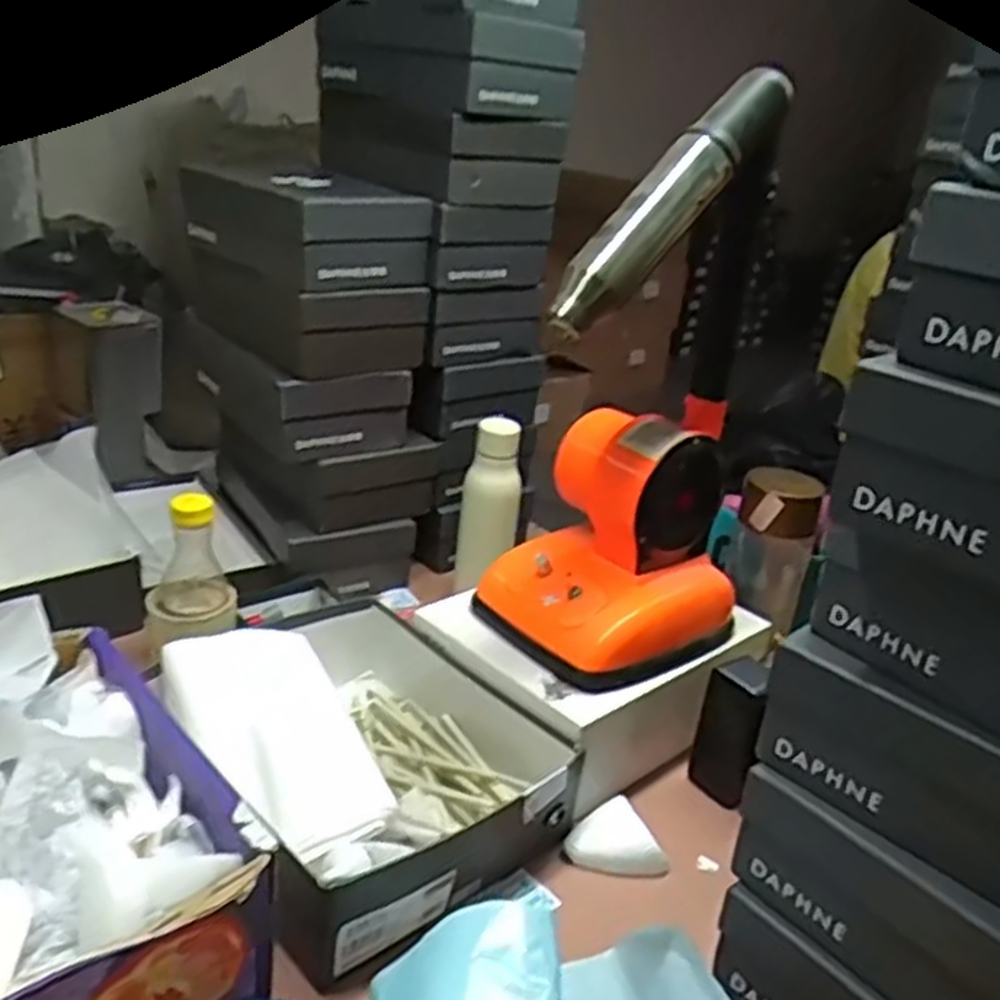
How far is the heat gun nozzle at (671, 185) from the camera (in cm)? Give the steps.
Edges: (781, 71), (555, 328)
Physical size: about 27.1 cm
Size in the image = sqrt((781 - 555)^2 + (328 - 71)^2) = 342 px
Focal length: about 950 px
Distance = focal length * physical size / size in the image = 950 * 27.1 / 342 = 75.3 cm
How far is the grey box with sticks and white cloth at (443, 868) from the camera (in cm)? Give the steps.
Edges: (335, 607), (332, 992)
Physical size: about 33.1 cm
Size in the image = sqrt((335 - 332)^2 + (992 - 607)^2) = 385 px
Distance = focal length * physical size / size in the image = 950 * 33.1 / 385 = 81.7 cm
